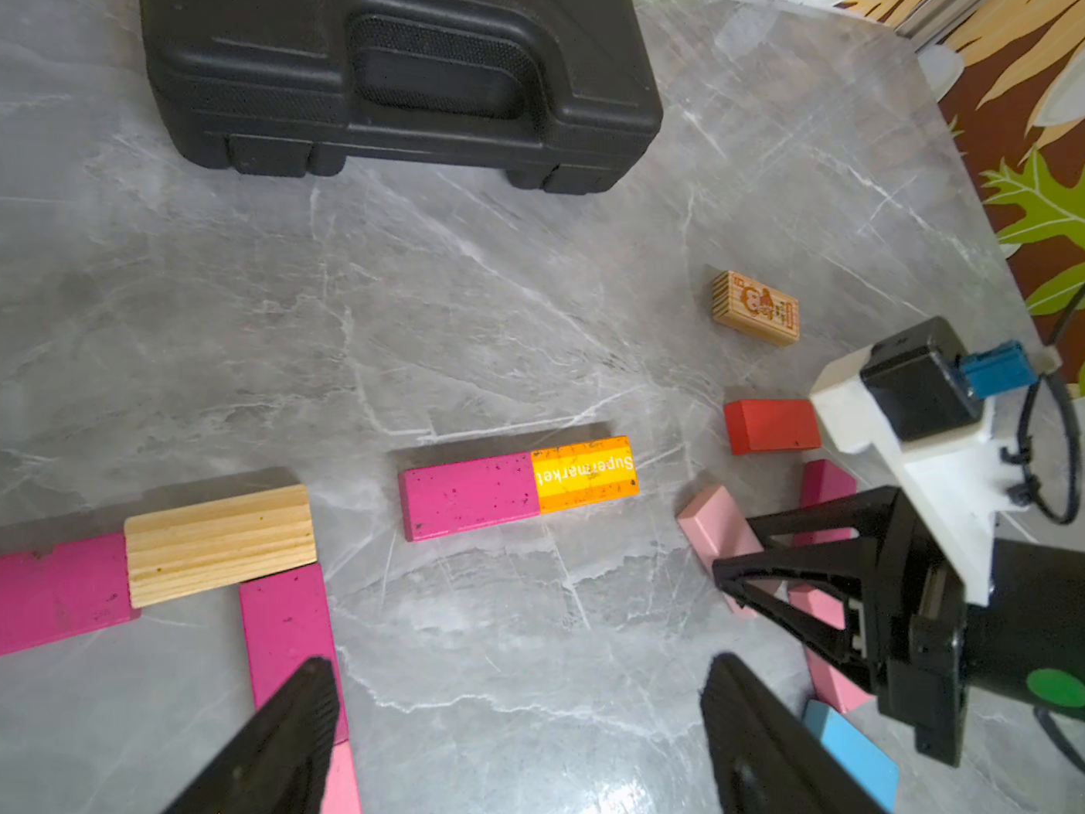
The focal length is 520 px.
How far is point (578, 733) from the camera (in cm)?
23.5
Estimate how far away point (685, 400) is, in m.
0.310
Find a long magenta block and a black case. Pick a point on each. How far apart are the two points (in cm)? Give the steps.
Long magenta block: at (283, 604), depth ~ 19.1 cm
Black case: at (457, 49), depth ~ 24.5 cm
Offset across the image ~ 23.1 cm
Depth offset = 24.5 - 19.1 = 5.4 cm
Total distance = sqrt(offset across the image**2 + depth offset**2) = sqrt(23.1**2 + 5.4**2) = 23.7 cm
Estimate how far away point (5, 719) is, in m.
0.166
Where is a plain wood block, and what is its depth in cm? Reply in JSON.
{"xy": [221, 543], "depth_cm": 18.9}
